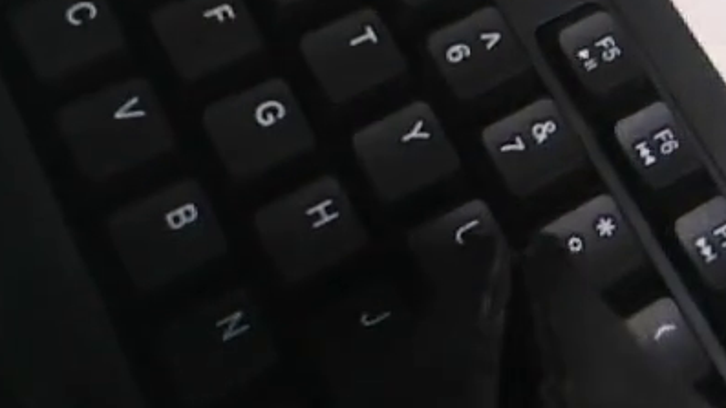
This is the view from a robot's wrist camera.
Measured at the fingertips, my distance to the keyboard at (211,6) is 3 inches.
